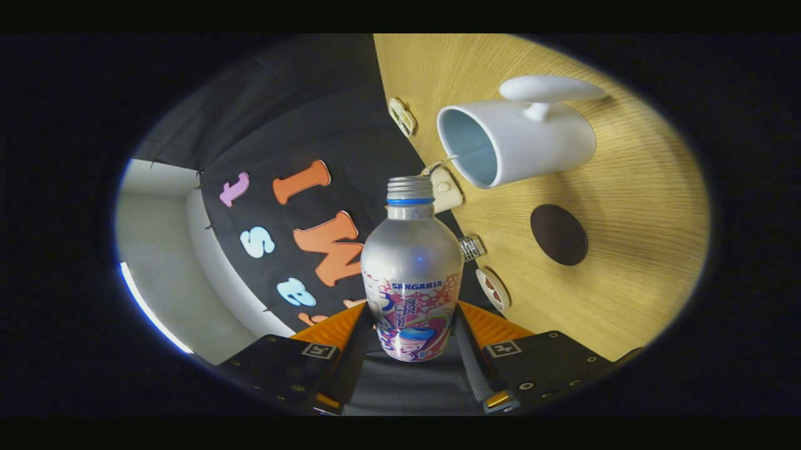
1. Which way should the dark round coaster located at (557,230) slide to get closer to the centre of the photo, right or left?
Left.
2. The dark round coaster located at (557,230) would fall on which page of a book spread, left or right, if the image is printed as-is?
Right.
3. Treating the picture as a map oriented with north at the top, which is further south: the white cup or the bottle located at (413,260)?
The bottle.
